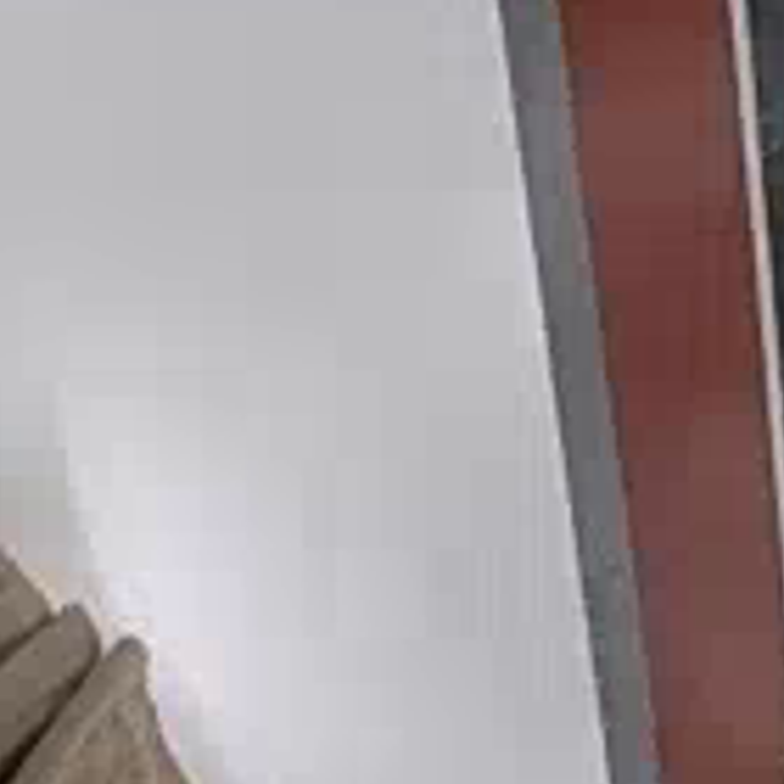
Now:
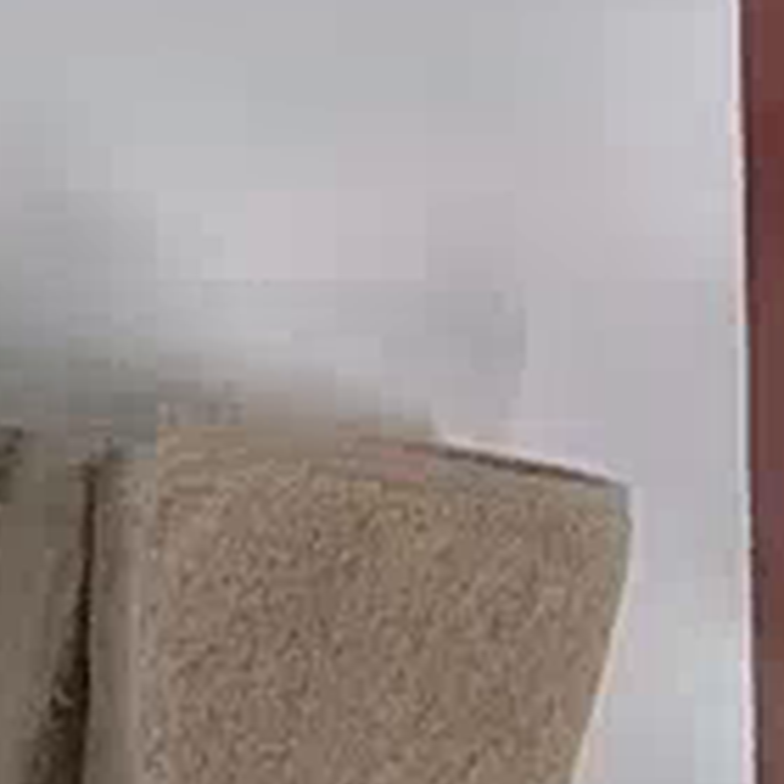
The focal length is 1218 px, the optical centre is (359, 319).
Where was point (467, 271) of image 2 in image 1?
[282, 305]
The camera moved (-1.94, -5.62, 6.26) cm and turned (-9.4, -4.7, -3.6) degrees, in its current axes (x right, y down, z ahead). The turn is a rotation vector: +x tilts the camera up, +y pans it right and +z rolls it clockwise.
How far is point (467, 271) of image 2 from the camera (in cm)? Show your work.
Same point in image 1: (282, 305)
Lens distortion: small
Without the rotation = (282, 305) rotated by (9.4, 4.7, 3.6) degrees = (389, 101)
Disparity in y = 101 - 271 = -170 px
Pixels from centre = 101 - 319 = -218 px
Depth = (focal length × move down - pixels from centre × move ahead) / disparity = (1218 × (-5.62) - (-218) × 6.26) / (-170) = (-6845.16 - (-1364.68)) / (-170) = -5480.48 / (-170) = 32.2 cm
